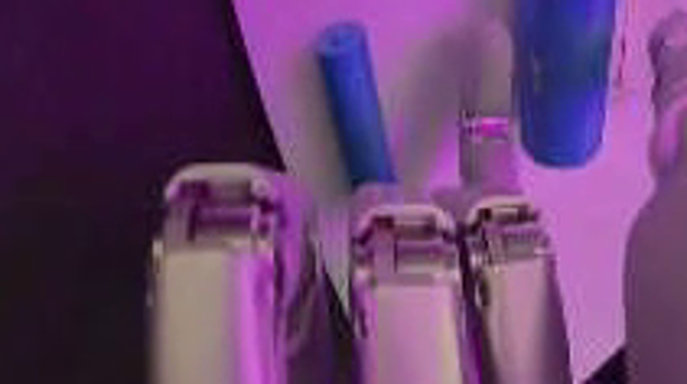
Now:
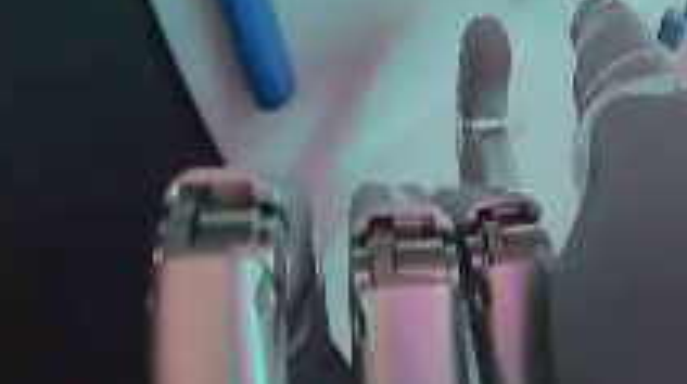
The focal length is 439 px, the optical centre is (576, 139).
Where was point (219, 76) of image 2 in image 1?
[326, 181]
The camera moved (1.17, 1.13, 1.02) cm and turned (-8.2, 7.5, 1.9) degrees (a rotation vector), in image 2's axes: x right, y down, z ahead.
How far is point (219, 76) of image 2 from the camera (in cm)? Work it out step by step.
Same point in image 1: (326, 181)
Lens distortion: too large to triangulate
Depth by eye ≈ 10.5 cm
